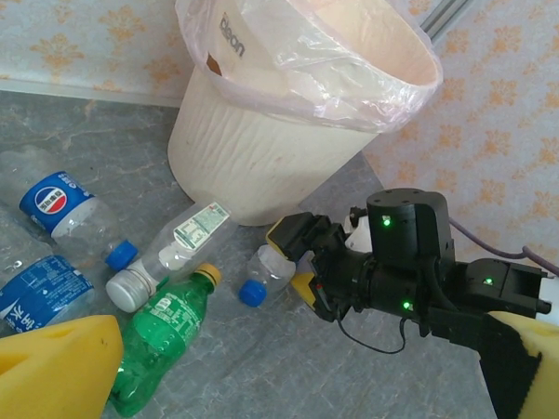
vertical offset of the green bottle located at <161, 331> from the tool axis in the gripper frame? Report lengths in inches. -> down: 7.3
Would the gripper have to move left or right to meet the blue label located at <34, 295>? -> left
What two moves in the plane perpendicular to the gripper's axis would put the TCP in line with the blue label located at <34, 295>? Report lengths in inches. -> left: 8.4 / down: 5.1
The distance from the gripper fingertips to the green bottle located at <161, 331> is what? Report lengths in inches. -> 11.2
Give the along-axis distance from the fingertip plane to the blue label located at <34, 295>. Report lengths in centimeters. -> 15.7
